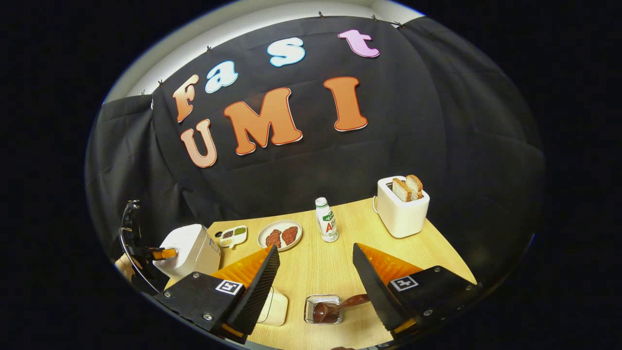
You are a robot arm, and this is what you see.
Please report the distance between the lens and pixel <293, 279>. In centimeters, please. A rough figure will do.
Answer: I'd say 37 centimeters.
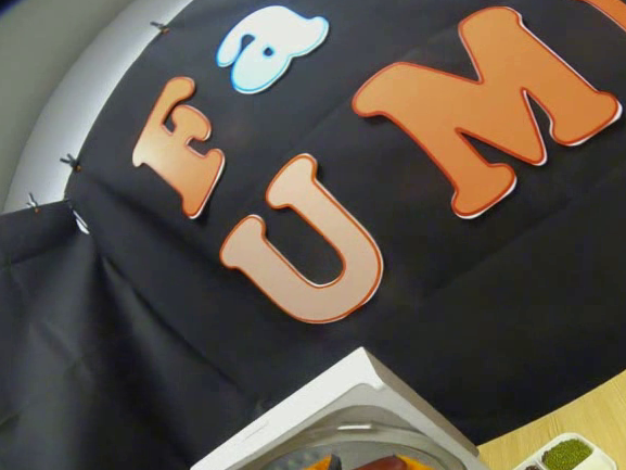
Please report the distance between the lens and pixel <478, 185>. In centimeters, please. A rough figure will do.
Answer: I'd say 54 centimeters.
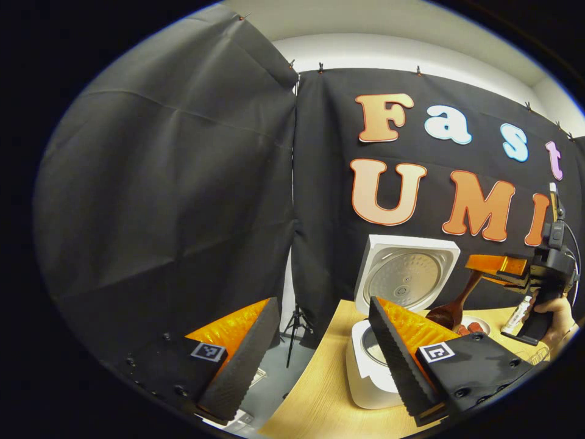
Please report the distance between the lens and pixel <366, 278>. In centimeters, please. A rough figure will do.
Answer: I'd say 39 centimeters.
